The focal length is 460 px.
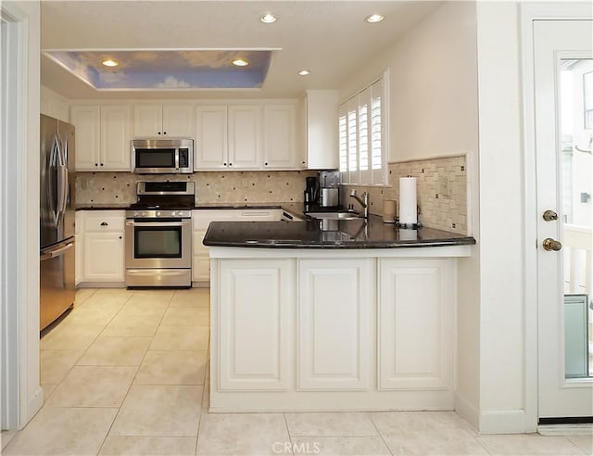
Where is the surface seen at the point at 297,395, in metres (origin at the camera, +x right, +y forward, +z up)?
(0.01, 2.36, -0.86)

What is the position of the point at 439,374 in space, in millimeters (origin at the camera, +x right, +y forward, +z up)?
(745, 2373, -764)

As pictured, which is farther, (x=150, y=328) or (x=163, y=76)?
(x=163, y=76)

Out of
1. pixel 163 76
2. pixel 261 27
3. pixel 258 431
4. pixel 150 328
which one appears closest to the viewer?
pixel 258 431

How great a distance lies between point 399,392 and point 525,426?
23.5 inches

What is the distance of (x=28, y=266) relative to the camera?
7.44 feet

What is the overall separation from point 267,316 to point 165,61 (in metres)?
3.32

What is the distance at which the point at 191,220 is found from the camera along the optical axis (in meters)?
5.25

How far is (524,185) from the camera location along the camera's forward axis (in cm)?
214

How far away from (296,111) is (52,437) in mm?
4344

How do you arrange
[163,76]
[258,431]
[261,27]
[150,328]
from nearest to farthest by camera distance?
[258,431] < [261,27] < [150,328] < [163,76]

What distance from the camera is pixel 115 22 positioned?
2.85 metres

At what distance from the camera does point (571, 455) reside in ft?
6.46

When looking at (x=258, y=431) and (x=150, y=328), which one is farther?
(x=150, y=328)

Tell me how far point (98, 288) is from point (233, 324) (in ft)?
11.6

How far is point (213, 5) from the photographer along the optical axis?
260 centimetres

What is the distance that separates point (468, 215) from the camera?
2285 millimetres

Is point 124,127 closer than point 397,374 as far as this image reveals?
No

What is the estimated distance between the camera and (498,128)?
84.8 inches

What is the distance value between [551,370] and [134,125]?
16.1ft

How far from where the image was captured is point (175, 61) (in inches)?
181

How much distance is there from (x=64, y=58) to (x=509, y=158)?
3882 mm

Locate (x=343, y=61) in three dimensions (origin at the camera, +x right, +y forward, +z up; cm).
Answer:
(39, 377, 138)
